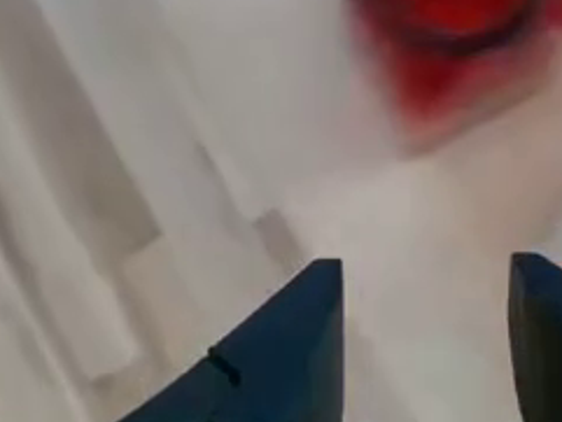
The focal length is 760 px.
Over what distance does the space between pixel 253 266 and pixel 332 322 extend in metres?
0.332

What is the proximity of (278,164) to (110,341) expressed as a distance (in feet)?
0.696

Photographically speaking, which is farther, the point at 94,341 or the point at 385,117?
the point at 94,341

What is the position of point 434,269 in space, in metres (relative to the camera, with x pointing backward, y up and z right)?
(-0.253, -0.019, 0.052)

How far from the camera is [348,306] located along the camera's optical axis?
0.259m

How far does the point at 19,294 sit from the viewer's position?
441 millimetres

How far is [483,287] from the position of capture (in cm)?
24.9

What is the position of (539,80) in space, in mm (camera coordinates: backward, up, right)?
(-244, 44, 87)

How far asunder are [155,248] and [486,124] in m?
0.230

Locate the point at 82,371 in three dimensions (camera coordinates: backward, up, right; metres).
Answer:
(-0.436, -0.088, -0.108)

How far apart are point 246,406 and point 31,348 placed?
403 millimetres

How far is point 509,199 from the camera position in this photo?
24.7 centimetres

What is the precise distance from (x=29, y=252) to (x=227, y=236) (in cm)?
11.4

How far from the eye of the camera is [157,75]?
423mm

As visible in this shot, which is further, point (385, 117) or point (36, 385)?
point (36, 385)

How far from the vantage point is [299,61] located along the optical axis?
260 millimetres

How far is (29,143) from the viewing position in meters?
0.438

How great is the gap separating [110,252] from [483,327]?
0.243 meters

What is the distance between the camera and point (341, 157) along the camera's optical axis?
258 millimetres

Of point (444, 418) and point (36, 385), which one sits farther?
point (36, 385)

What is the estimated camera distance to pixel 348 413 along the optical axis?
16.09 inches
